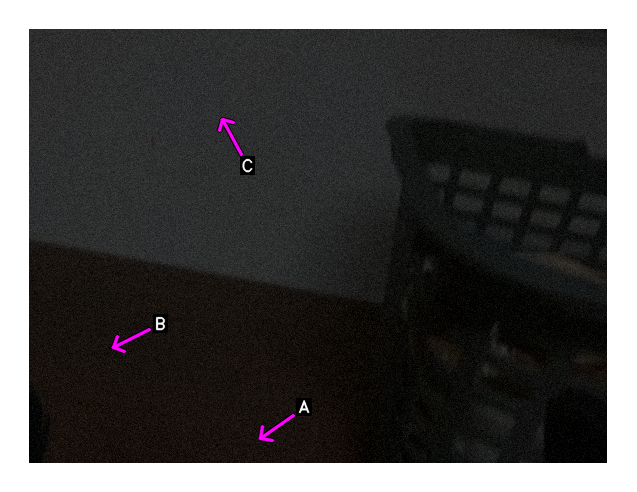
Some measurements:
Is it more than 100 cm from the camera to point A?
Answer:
no
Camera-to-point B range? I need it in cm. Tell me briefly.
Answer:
51.7 cm or so.
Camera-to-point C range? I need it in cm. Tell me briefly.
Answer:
Point C sits about 59.9 cm away.
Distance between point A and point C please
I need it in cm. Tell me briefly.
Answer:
~35.8 cm
